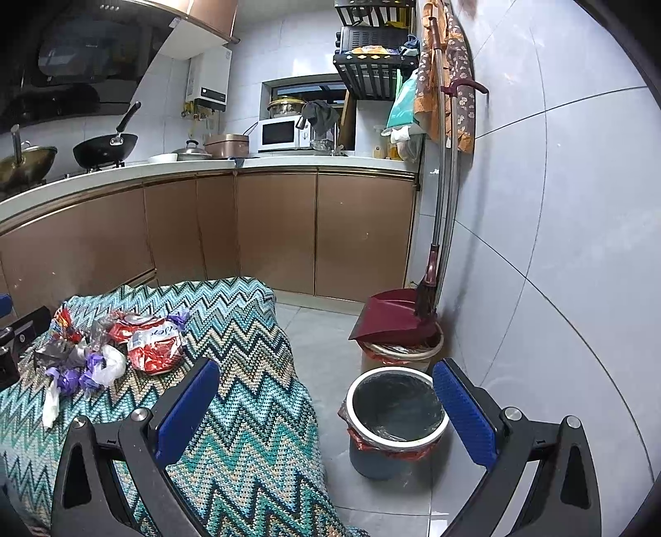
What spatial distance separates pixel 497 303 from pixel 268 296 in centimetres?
50.0

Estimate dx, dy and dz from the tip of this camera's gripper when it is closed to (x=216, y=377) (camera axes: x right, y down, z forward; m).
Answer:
(-0.051, 0.004, -0.026)

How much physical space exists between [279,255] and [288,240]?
0.099m

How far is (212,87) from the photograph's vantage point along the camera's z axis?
1.216m

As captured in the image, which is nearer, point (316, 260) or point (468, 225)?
point (468, 225)

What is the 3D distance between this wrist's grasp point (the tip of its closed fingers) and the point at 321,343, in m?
1.031

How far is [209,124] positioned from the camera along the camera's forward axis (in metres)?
1.488

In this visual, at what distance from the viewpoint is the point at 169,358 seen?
1.017 feet

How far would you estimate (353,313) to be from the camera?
4.434ft

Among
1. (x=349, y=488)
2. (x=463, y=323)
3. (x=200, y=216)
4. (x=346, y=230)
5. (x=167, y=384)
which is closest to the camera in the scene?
(x=167, y=384)

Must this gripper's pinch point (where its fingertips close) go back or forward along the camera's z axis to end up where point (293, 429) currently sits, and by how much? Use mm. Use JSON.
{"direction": "forward", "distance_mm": 124}

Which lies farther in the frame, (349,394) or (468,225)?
(468,225)

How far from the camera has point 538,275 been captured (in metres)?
0.301

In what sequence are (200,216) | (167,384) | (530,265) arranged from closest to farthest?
1. (167,384)
2. (530,265)
3. (200,216)

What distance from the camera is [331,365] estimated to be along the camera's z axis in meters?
1.007

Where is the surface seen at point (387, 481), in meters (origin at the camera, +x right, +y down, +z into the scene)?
(0.172, 0.546, 0.549)

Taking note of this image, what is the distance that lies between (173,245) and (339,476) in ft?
3.277

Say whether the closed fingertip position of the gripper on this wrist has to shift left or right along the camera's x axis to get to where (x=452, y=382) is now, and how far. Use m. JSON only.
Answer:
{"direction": "right", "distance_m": 0.049}

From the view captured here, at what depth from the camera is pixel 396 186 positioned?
1031 millimetres

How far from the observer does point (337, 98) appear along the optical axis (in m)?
1.575

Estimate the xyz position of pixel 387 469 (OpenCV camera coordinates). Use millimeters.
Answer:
(159, 476, 527)

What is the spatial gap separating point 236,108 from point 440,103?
5.484 feet

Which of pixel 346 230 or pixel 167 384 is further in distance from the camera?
pixel 346 230

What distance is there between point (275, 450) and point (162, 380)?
0.195 m

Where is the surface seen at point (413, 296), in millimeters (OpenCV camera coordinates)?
(309, 31, 869)

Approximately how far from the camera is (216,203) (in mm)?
1091

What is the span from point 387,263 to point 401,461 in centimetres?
88.6
